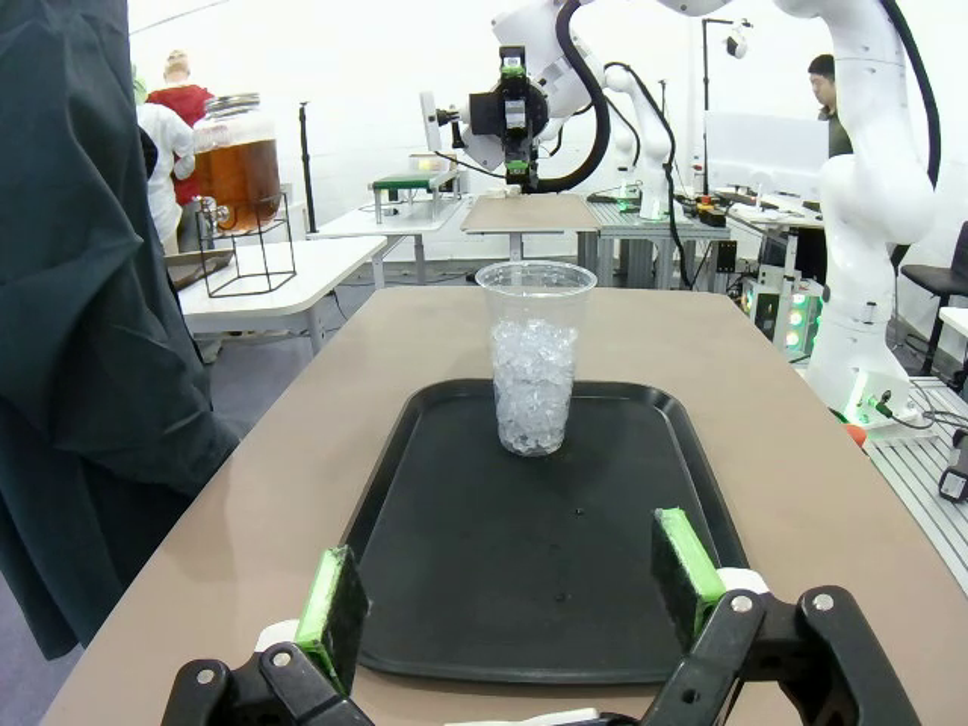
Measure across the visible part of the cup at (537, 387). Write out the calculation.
True size ≈ 16.1 cm
Endpoints: (537, 260), (537, 456)
Size in pixels = 456 - 260 = 196 px
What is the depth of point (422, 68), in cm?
299.9
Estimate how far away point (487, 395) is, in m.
0.556
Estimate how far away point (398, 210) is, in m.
2.551
